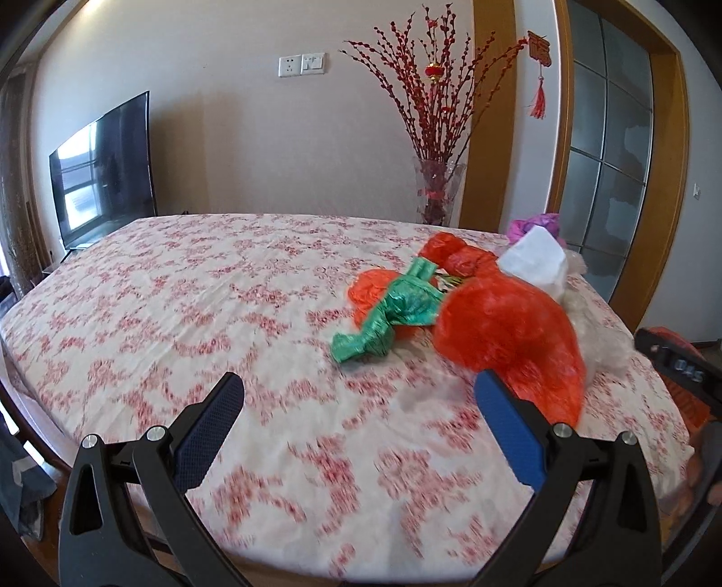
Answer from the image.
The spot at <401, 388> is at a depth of 9 in.
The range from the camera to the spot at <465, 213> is 37 in.
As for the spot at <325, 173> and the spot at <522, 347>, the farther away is the spot at <325, 173>.
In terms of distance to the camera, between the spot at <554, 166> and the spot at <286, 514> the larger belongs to the spot at <554, 166>.
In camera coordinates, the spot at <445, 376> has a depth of 9 in.
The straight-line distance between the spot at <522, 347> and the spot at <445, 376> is 3 in.
